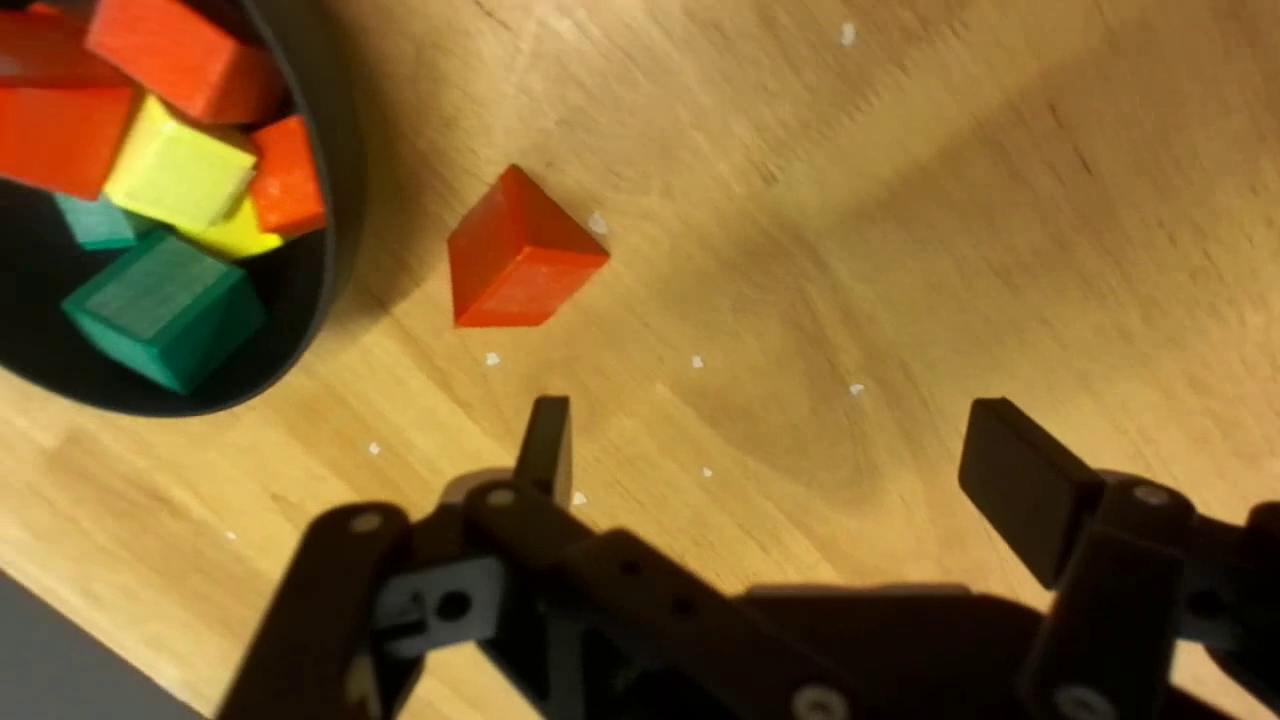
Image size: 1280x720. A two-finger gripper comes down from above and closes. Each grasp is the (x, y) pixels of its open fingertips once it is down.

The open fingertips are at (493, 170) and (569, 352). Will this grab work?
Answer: No

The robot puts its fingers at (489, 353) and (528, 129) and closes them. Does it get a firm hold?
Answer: Yes

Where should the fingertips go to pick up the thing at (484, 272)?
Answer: [[504, 362], [544, 134]]

